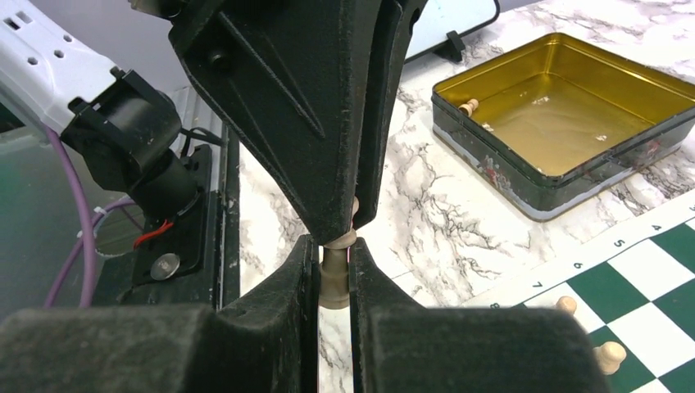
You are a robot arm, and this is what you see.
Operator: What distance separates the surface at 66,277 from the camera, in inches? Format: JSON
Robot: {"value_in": 14.6}
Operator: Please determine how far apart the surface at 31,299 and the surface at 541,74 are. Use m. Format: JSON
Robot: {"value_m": 0.616}
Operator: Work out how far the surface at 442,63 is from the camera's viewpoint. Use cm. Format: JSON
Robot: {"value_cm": 49.8}
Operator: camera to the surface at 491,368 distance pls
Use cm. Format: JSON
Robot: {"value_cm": 3.1}
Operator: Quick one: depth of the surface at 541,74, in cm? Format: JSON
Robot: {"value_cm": 42.9}
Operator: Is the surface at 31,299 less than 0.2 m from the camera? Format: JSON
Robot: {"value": false}
